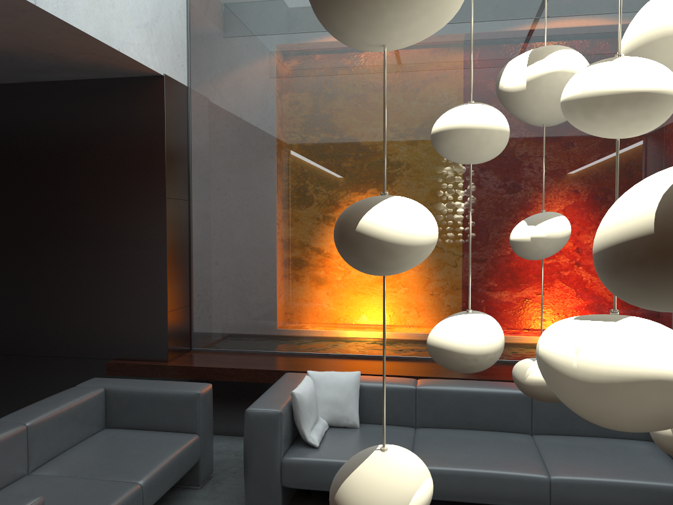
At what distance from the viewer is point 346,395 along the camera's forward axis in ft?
12.8

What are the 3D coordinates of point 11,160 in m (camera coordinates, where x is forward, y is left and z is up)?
(5.11, 2.85, 0.81)

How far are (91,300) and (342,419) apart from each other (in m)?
2.53

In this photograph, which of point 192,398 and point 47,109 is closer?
point 192,398

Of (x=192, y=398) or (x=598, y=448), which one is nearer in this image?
(x=598, y=448)

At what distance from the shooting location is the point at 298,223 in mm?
5171

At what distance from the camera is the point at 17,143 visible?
5.10m

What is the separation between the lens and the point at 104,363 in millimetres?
5045

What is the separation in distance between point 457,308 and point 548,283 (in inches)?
30.1

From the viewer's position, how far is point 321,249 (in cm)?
514

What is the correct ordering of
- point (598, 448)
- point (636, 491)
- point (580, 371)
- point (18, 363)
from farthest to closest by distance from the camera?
point (18, 363), point (598, 448), point (636, 491), point (580, 371)

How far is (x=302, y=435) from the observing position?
3.58 meters

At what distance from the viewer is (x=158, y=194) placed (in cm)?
488

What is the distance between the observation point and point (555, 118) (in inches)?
28.9

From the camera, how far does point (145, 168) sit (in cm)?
489

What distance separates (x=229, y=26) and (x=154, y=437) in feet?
11.6

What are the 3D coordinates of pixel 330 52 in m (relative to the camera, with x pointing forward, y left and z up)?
(5.06, 0.05, 1.74)

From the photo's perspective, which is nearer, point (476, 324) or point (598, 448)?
point (476, 324)

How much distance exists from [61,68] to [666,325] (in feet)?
17.2

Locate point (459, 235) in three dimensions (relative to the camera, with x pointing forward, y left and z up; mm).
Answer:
(4924, -1041, 142)

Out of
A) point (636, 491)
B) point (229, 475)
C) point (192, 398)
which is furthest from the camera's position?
point (229, 475)

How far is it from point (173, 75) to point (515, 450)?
13.0 feet

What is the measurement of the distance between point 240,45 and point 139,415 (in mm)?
3241
